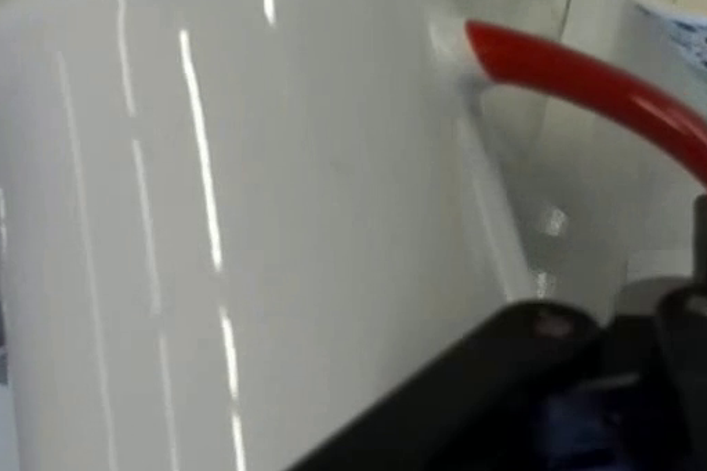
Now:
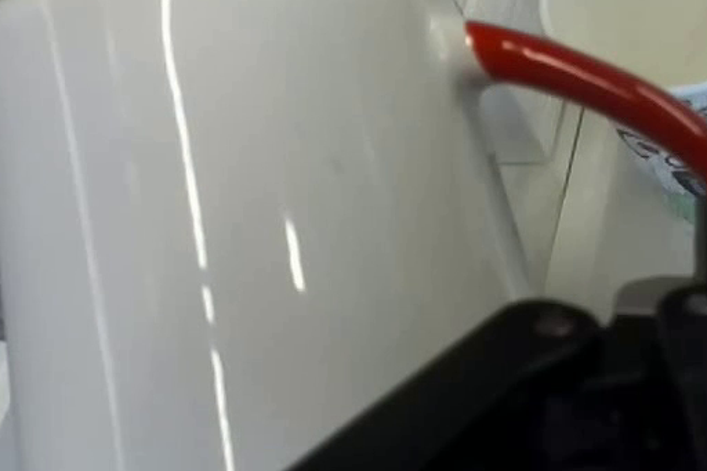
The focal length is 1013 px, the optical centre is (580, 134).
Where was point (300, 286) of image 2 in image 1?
moved
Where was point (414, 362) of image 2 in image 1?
moved
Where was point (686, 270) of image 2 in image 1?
on the gripper
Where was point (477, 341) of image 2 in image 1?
on the gripper
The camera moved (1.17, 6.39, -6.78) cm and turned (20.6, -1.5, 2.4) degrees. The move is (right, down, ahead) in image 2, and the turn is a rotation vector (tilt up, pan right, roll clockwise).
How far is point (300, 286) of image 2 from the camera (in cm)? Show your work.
Same point in image 1: it moved, so can't triangulate
Estimated depth ≈ 13.6 cm
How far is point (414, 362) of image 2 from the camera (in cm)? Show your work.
Same point in image 1: it moved, so can't triangulate
Estimated depth ≈ 14.1 cm
